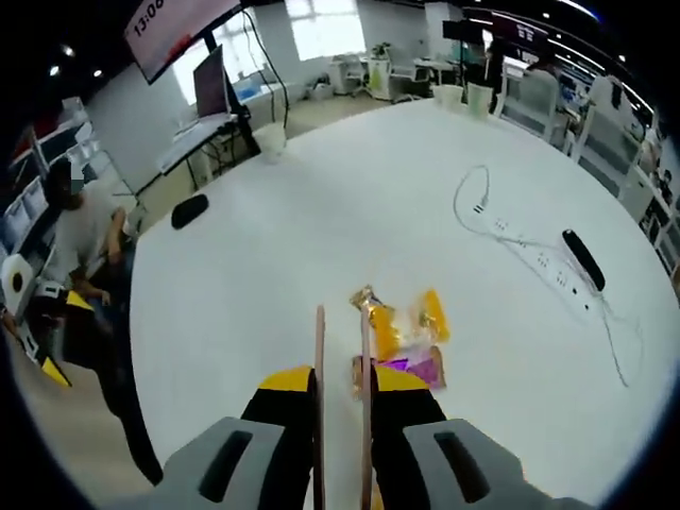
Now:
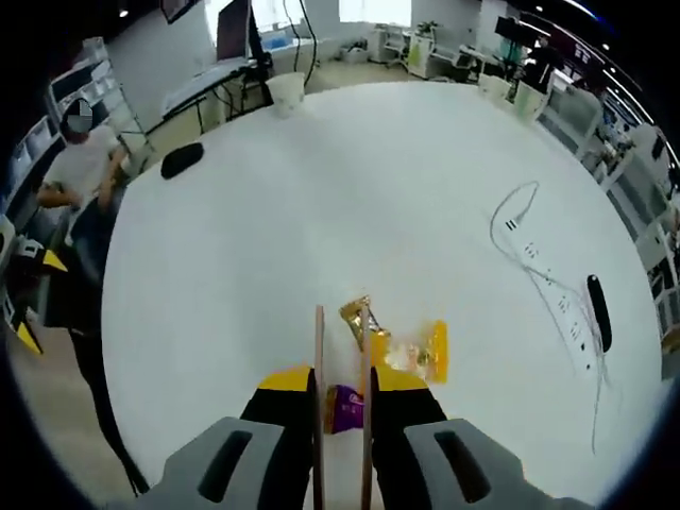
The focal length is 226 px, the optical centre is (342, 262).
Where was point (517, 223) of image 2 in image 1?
[484, 206]
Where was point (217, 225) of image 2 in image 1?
[235, 258]
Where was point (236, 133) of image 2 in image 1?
[234, 182]
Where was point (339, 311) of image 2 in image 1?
[349, 300]
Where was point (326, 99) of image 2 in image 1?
[305, 141]
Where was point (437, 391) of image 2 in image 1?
[443, 349]
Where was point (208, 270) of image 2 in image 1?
[235, 293]
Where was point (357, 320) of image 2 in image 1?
[364, 303]
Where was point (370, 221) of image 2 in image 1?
[360, 231]
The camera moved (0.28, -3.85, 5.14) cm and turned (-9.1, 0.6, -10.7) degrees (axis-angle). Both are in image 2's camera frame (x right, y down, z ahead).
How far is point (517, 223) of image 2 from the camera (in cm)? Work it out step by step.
Same point in image 1: (484, 206)
Lens distortion: too large to triangulate
Depth ≈ 22.7 cm
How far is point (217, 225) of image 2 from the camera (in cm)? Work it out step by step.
Same point in image 1: (235, 258)
Lens distortion: too large to triangulate
Depth ≈ 24.4 cm
